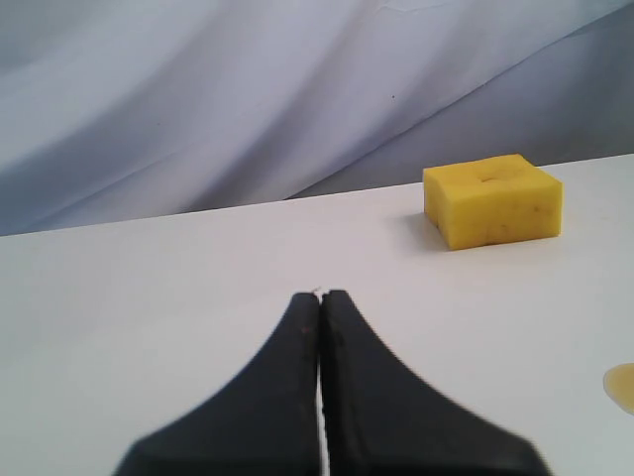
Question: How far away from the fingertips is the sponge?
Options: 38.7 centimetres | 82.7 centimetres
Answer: 38.7 centimetres

